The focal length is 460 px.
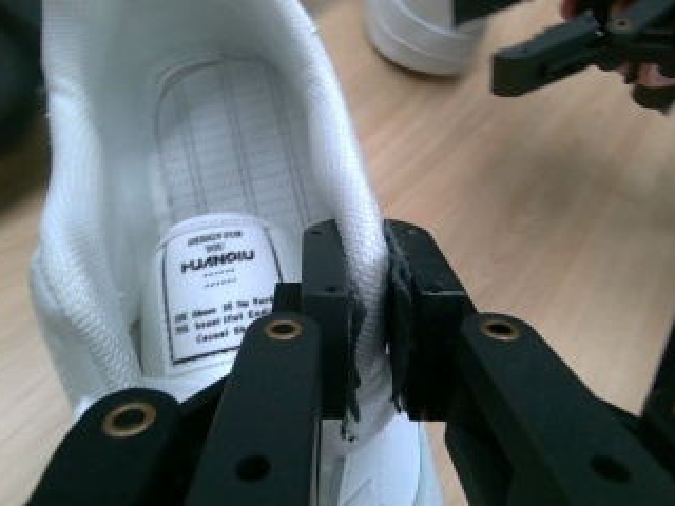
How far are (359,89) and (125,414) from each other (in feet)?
0.949

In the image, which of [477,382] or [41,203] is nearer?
[477,382]

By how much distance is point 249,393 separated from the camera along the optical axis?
0.061 metres

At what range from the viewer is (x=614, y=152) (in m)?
0.380

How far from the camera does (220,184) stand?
0.579ft

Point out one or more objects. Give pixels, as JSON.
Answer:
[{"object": "insole label", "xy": [214, 279]}]

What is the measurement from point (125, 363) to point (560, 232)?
30.0cm

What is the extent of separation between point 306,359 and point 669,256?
383 mm

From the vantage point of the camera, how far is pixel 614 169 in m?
0.371

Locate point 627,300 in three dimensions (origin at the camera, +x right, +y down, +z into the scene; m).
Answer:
(0.198, 0.032, 0.320)

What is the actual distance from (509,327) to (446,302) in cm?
1.1

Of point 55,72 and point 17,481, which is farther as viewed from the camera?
point 17,481

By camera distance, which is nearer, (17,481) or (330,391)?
(330,391)

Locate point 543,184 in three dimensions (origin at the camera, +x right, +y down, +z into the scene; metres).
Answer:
(0.148, -0.049, 0.336)

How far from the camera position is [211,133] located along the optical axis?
17.8 centimetres

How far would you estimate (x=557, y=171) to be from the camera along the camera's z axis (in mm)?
347

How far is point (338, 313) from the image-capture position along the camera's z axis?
0.081 metres

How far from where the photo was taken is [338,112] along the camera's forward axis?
4.43 inches
